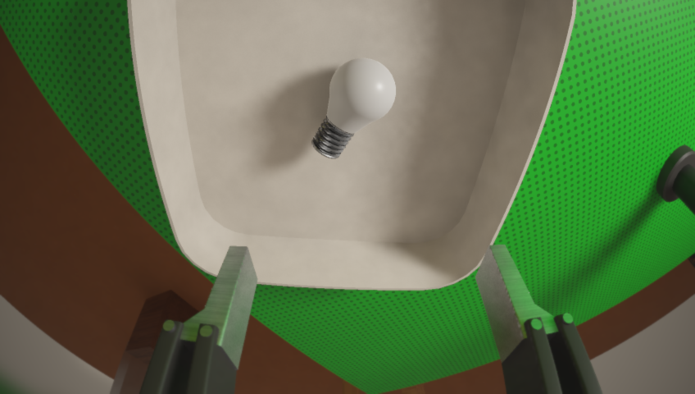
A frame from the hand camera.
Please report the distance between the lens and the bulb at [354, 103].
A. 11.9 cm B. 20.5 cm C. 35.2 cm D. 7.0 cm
B

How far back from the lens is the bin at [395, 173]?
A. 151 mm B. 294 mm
B

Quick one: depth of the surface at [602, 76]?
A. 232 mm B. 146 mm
A

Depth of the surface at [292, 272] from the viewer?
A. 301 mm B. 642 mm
A

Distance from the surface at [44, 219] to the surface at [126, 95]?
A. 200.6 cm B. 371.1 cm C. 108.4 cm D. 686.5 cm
A

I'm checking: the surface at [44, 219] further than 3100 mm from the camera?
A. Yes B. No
B

